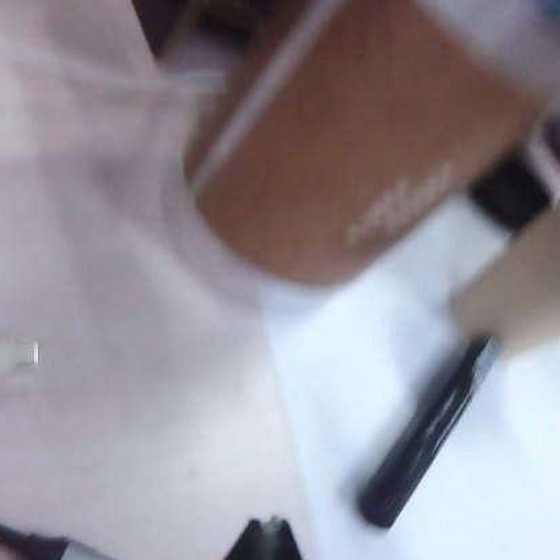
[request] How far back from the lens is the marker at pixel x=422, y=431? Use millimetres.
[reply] ~278 millimetres
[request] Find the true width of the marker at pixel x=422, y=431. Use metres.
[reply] ~0.018 metres
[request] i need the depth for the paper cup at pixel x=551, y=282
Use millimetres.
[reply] ~309 millimetres
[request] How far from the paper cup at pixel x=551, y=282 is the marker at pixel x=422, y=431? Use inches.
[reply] ~4.0 inches
